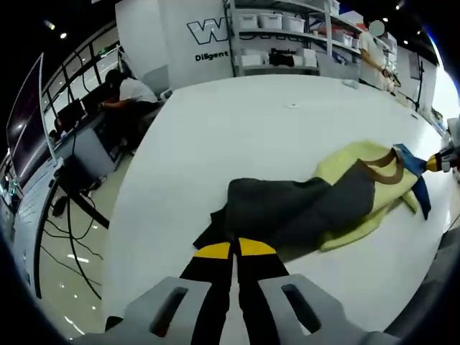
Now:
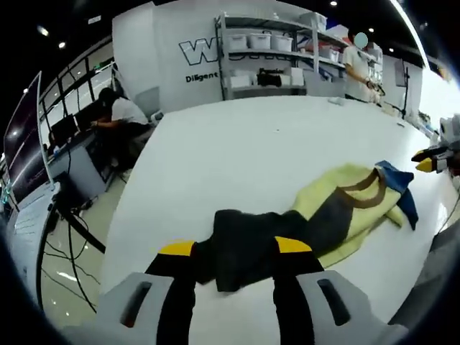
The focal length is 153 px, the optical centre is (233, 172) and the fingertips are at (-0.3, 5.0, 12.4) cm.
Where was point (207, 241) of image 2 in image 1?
[221, 210]
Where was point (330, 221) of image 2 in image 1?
[353, 190]
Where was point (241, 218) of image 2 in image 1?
[257, 185]
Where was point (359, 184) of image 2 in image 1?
[378, 160]
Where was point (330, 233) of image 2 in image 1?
[354, 203]
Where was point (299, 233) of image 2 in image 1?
[321, 202]
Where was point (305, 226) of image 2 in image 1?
[326, 194]
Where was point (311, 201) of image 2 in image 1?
[333, 170]
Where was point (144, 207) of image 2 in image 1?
[152, 178]
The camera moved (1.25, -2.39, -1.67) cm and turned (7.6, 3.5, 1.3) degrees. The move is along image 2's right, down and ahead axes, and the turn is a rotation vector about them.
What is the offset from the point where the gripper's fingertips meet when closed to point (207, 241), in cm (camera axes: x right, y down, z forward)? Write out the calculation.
Same point in image 1: (221, 210)
Lens distortion: small
With the camera's turn undone = (221, 210) rotated by (-7.6, -3.5, -1.3) degrees = (212, 233)
Parallax in y = 233 − 241 = -8 px, too small to triangulate
Estimated depth ≈ 20.1 cm
Right of the camera ≈ -3.7 cm
Down from the camera ≈ 9.8 cm
Offset = (right, down, depth) − fingertips = (-3.7, 9.8, 20.1) − (-0.3, 5.0, 12.4) = (-3.4, 4.8, 7.7) cm
Between the fingers? no
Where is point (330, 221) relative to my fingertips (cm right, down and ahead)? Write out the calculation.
Same point in image 1: (353, 190)
Lens distortion: too large to triangulate
Estimated depth ≈ 18.5 cm
Right of the camera ≈ 14.3 cm
Down from the camera ≈ 7.2 cm
Offset = (right, down, depth) − fingertips = (14.3, 7.2, 18.5) − (-0.3, 5.0, 12.4) = (14.6, 2.2, 6.1) cm
Between the fingers? no
